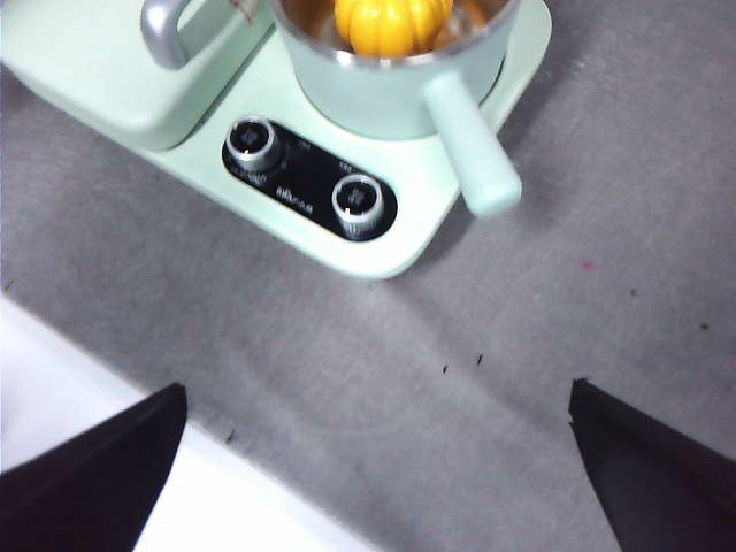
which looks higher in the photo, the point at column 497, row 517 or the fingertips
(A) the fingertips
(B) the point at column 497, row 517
A
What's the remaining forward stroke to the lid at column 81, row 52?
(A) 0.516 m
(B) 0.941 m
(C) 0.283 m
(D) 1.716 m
C
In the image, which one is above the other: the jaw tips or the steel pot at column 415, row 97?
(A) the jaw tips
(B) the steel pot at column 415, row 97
B
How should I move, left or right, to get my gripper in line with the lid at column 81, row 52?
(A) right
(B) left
B
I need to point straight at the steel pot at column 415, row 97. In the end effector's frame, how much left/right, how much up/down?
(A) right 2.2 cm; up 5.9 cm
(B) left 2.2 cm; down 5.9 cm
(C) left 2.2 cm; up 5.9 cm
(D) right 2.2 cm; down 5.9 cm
A
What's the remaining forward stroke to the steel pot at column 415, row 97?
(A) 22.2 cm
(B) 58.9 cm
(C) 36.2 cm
A
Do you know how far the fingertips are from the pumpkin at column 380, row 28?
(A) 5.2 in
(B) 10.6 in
B
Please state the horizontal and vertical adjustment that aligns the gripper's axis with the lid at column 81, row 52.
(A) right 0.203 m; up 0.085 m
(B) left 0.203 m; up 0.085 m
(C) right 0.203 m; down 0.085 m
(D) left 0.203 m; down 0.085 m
B
